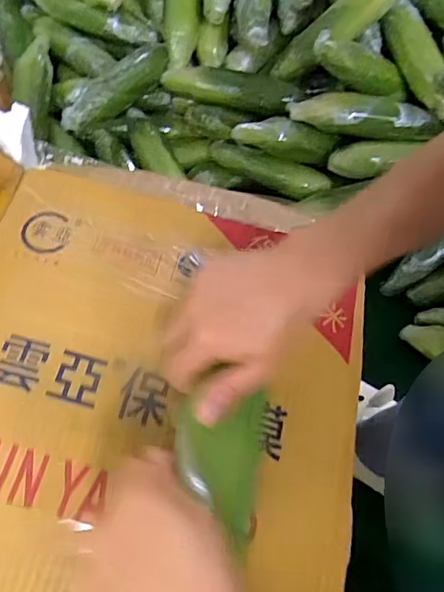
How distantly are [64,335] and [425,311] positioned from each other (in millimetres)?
571

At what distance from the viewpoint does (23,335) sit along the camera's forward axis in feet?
1.197

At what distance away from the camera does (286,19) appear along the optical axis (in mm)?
761

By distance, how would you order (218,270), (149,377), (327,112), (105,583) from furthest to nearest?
(327,112) > (149,377) > (218,270) > (105,583)

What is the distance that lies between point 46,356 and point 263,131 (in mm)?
500

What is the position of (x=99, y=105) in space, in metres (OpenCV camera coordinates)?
(-0.173, -0.264, 0.676)

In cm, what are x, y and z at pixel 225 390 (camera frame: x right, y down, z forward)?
(0.1, 5.9, 29.5)

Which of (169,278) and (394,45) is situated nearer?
(169,278)

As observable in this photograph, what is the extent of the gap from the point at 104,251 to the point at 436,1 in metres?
0.615

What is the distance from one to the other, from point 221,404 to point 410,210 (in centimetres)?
17.9

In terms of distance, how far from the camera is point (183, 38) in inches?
28.98

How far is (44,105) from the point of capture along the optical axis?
796mm

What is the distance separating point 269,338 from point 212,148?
1.746 feet

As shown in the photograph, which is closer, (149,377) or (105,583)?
(105,583)

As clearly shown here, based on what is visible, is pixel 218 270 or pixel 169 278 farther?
pixel 169 278

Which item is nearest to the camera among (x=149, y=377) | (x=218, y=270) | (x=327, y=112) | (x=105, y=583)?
(x=105, y=583)

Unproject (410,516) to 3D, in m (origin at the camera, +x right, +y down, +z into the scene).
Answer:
(0.163, 0.193, 0.424)

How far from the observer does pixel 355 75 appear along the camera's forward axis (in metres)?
0.696

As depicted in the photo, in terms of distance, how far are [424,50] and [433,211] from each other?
49.3 centimetres

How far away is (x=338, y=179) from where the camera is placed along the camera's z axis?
0.790m

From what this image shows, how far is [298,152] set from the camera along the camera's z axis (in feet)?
2.455

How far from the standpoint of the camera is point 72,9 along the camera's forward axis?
80.4cm

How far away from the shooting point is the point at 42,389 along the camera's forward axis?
0.349m
